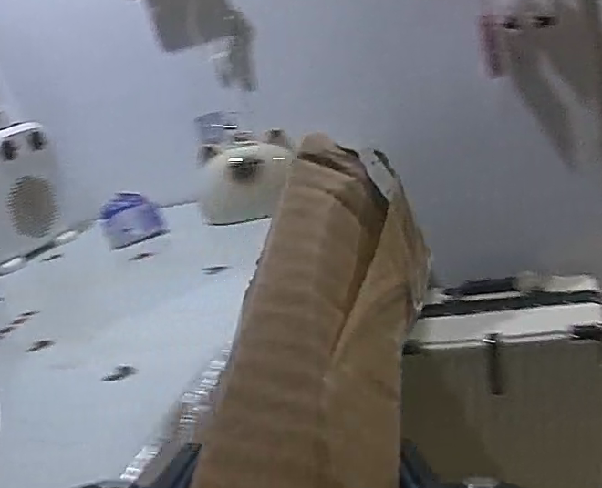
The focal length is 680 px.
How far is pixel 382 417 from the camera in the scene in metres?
0.12

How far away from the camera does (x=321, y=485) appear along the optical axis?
0.10m

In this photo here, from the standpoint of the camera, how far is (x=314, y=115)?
1.15 m

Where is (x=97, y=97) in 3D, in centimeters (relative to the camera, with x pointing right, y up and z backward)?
(-39.4, 28.8, -125.9)

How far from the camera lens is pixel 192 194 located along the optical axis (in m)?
1.26

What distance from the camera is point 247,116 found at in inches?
46.63

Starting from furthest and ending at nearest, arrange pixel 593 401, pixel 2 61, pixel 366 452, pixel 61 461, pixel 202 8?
pixel 2 61
pixel 202 8
pixel 593 401
pixel 61 461
pixel 366 452

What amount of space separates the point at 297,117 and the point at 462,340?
0.47 metres

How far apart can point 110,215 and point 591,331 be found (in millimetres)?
745

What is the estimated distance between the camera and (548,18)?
93.4 cm

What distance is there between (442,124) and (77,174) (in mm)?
724

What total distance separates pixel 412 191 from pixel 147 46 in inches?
21.62

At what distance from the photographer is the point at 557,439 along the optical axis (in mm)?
948

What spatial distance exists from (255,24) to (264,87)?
113 mm

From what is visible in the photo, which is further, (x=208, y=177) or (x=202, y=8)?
(x=202, y=8)

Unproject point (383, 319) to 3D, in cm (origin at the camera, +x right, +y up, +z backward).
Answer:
(1.6, -1.4, -12.9)

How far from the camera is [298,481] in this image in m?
0.10

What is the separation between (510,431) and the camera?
0.97 m

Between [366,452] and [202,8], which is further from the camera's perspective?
[202,8]

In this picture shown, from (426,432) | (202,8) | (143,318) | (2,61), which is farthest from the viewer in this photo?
(2,61)

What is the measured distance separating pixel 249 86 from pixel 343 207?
106.2 centimetres

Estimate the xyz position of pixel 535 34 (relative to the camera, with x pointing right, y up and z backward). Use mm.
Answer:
(369, 337, -996)
